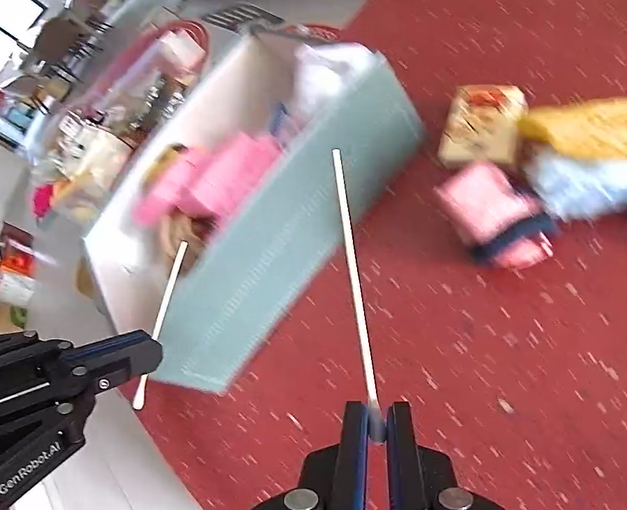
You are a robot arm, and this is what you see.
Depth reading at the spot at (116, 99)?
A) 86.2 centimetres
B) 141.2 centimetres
A
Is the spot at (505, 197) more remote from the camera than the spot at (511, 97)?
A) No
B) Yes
A
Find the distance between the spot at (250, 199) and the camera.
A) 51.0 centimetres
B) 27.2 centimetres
B
